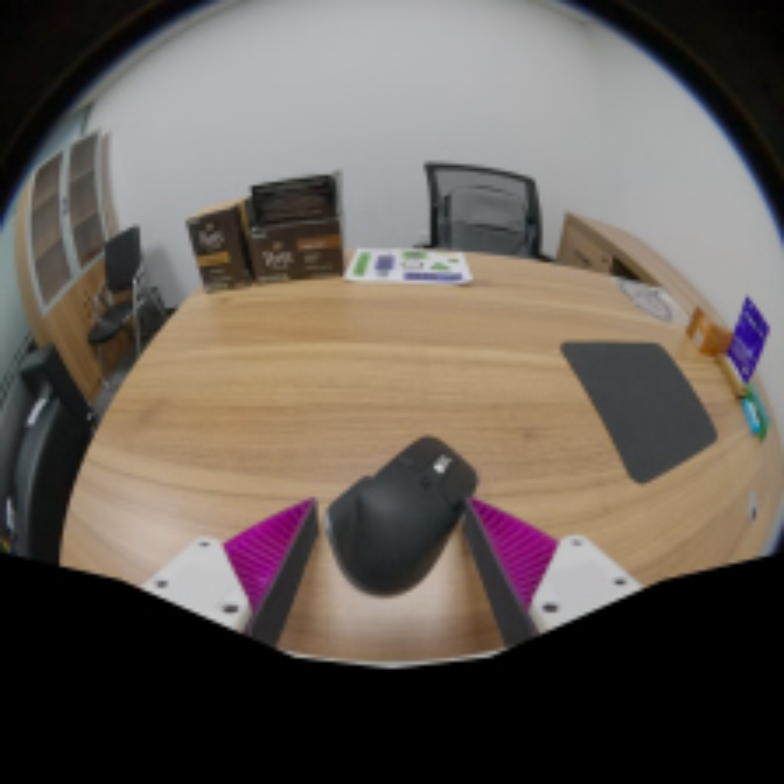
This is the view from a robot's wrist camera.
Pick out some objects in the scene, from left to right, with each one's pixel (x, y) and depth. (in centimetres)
1. brown coffee box: [218, 232]; 36.9 cm
2. brown coffee box: [306, 250]; 41.8 cm
3. white printed paper sheet: [369, 264]; 49.4 cm
4. black office chair: [474, 208]; 79.9 cm

